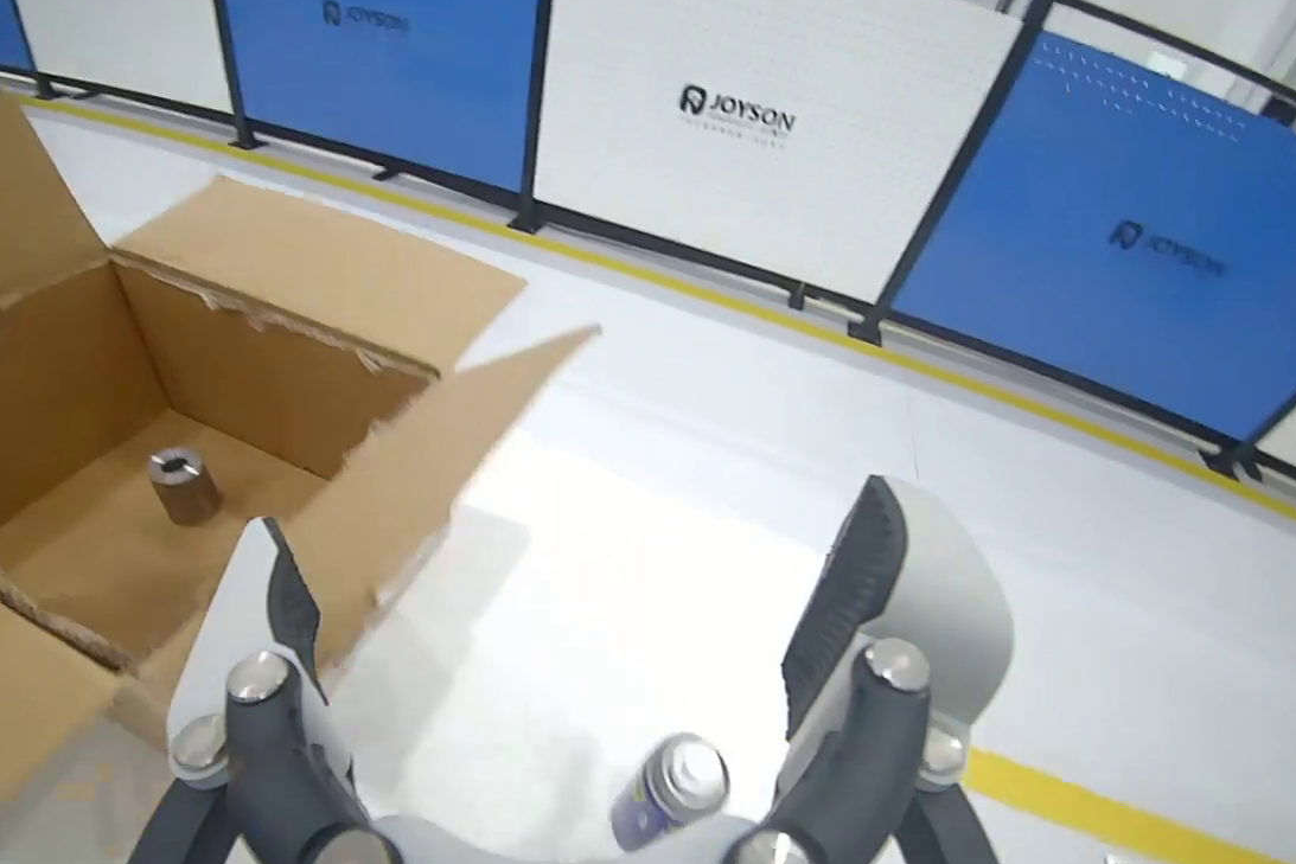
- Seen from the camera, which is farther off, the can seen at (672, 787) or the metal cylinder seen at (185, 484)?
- the metal cylinder
